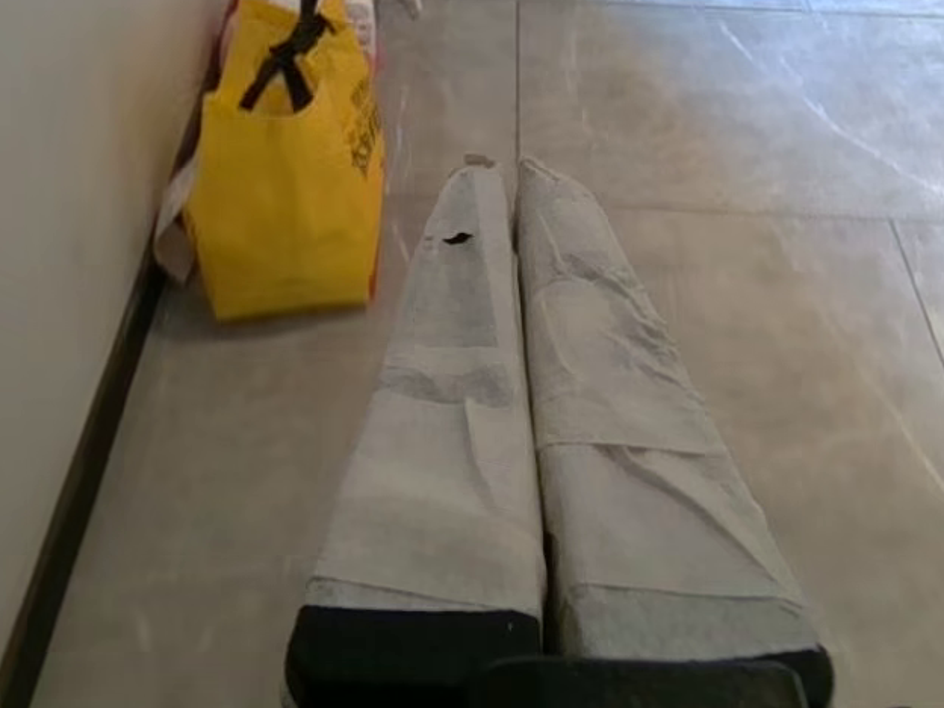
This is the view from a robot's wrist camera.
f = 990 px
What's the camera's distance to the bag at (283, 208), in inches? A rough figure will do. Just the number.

34

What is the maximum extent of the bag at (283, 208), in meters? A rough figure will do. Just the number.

0.31

